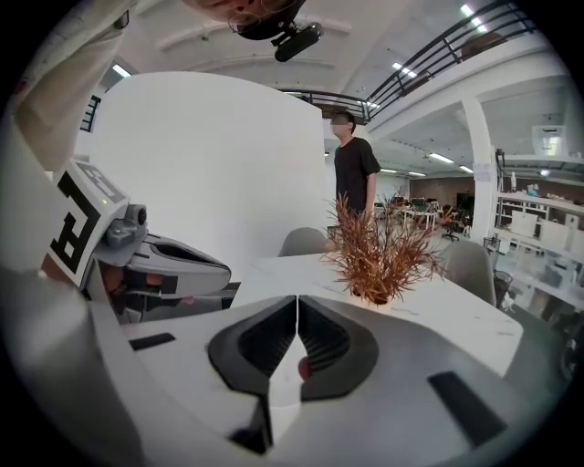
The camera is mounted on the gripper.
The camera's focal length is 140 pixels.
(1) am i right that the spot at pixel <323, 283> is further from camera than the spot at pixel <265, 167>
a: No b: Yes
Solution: a
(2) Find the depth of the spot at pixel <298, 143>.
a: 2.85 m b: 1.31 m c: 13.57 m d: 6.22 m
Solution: b
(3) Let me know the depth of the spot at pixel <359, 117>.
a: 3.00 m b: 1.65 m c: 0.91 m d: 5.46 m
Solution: a
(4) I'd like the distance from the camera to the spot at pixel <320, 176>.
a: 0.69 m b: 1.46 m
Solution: b
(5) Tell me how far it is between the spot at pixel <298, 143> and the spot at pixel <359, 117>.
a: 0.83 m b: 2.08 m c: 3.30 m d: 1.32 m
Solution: c
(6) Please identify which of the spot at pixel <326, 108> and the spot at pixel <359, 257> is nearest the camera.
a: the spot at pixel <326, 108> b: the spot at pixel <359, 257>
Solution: b
